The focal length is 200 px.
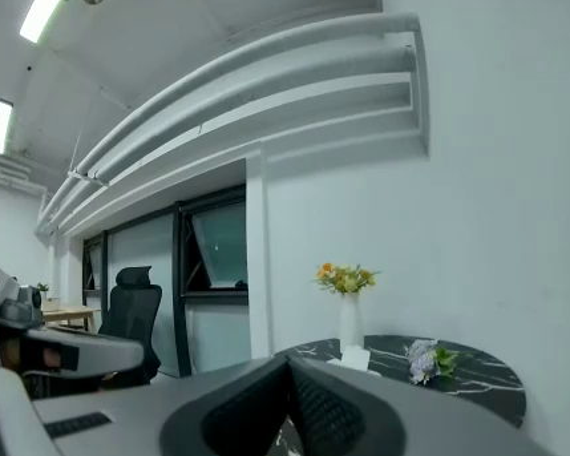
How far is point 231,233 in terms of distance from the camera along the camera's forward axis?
1736mm

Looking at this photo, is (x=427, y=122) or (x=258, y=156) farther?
(x=258, y=156)

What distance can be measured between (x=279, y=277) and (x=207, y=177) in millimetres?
936

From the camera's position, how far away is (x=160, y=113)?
110.5cm

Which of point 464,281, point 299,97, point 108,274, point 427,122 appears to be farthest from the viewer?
point 108,274

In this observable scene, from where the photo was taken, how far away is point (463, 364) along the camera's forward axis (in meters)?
0.378

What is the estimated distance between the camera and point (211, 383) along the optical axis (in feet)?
0.217

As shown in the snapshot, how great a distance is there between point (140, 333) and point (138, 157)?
4.302ft

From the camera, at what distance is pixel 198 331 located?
155.1 cm

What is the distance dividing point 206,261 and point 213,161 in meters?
0.916

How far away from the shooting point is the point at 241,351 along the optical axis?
1.364m

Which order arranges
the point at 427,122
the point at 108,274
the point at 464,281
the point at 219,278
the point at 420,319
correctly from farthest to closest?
the point at 108,274 > the point at 219,278 > the point at 427,122 > the point at 420,319 > the point at 464,281

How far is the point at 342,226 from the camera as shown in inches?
39.95

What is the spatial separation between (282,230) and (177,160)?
1110mm

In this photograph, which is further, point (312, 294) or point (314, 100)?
point (314, 100)

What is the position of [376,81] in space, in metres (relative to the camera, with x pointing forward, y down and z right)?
(0.990, -0.855, 0.502)

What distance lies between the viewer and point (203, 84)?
3.095ft

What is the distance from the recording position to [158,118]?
3.917ft

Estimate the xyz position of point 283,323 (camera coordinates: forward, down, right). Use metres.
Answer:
(1.004, 0.515, -0.011)

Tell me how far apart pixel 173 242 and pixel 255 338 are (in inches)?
47.84

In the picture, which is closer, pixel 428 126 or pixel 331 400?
pixel 331 400

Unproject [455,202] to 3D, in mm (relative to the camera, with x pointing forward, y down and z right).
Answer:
(716, -136, 729)

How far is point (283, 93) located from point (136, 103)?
145.5cm
